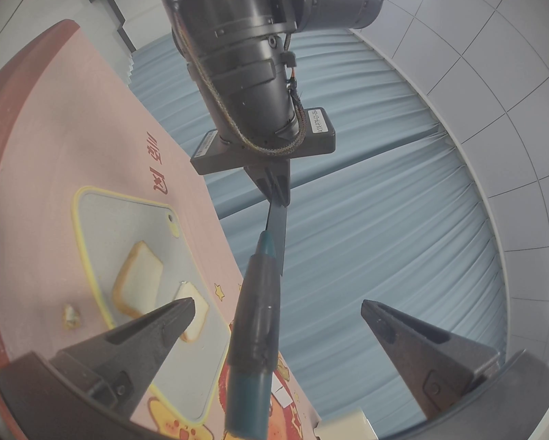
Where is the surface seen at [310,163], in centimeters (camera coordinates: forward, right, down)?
(111.4, 23.6, -36.5)

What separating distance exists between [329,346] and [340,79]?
2079 mm

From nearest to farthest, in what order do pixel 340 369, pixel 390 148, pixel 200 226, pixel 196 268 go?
pixel 196 268
pixel 200 226
pixel 340 369
pixel 390 148

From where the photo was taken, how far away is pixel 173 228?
0.882 feet

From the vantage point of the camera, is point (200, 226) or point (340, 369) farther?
point (340, 369)

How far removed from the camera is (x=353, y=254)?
1.053 meters

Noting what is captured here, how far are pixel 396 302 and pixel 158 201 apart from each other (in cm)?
136.9

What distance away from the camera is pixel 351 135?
45.54 inches

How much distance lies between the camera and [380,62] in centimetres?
133.1

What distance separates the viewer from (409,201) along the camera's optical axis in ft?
3.618

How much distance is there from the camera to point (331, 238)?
107.3cm

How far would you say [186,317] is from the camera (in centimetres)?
9.0

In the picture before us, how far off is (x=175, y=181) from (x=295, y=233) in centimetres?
81.9

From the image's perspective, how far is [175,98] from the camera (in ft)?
4.189

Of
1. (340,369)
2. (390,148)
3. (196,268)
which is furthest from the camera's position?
(390,148)

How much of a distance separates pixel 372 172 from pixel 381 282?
75.7 centimetres

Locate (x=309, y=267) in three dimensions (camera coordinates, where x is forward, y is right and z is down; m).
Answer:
(1.046, 0.211, 0.290)

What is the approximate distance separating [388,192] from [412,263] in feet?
1.741

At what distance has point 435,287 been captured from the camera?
98.1cm

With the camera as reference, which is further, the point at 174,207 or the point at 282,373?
the point at 282,373

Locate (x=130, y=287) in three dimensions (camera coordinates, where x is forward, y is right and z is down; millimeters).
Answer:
(129, -130, 61)

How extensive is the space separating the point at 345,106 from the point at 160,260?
1.553 meters
